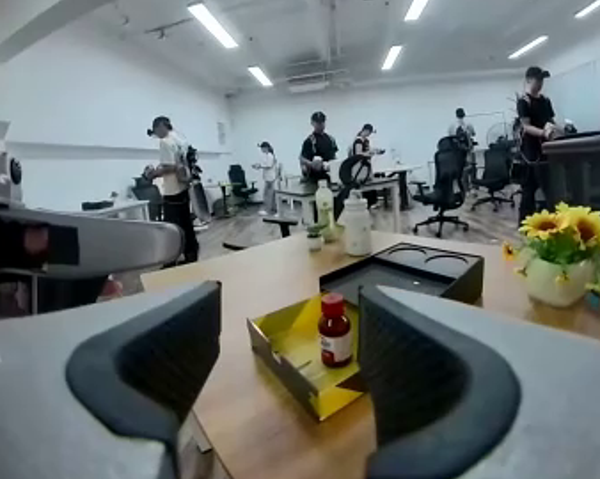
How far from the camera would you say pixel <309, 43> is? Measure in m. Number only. 4.155
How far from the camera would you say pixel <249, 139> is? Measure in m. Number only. 5.559
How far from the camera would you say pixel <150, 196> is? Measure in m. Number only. 3.308
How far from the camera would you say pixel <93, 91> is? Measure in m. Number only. 2.437
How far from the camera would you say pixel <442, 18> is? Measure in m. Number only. 3.426
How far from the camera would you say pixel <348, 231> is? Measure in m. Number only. 0.796
